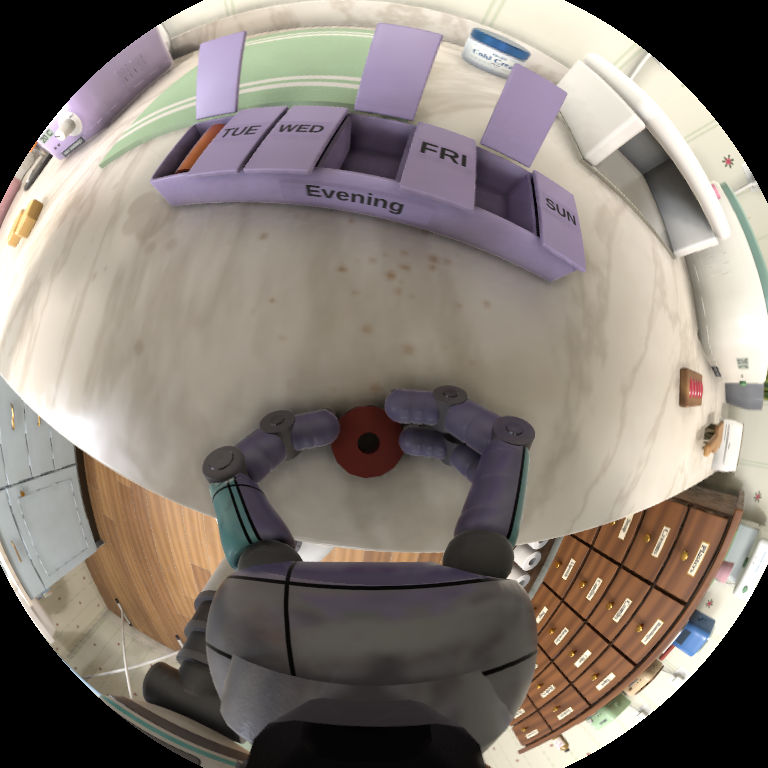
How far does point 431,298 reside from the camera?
0.094m

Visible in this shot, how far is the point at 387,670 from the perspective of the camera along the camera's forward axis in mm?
15

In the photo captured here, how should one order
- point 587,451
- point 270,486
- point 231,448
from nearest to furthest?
point 231,448 → point 270,486 → point 587,451

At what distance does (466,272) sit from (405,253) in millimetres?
27

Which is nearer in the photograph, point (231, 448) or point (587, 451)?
point (231, 448)

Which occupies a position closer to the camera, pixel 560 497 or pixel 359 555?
pixel 560 497

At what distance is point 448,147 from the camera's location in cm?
6.6

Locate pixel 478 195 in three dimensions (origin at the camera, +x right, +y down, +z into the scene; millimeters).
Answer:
(46, -92, 95)

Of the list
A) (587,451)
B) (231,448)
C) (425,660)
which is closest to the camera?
(425,660)

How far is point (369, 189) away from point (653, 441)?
26.1cm

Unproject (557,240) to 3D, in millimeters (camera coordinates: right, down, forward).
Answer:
(68, -56, 73)

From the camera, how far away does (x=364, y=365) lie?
0.090 m

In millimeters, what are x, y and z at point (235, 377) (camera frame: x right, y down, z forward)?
(-55, -2, 84)

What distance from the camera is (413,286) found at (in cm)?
9.3

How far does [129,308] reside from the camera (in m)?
0.074

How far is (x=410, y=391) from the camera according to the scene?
7.6cm

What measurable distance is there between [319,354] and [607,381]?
0.155 meters

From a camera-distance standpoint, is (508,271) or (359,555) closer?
(508,271)

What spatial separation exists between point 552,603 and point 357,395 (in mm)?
1022

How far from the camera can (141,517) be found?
73.6cm

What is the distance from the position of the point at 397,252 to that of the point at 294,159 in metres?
0.054

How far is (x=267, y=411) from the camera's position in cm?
8.6

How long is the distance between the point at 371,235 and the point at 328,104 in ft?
0.355
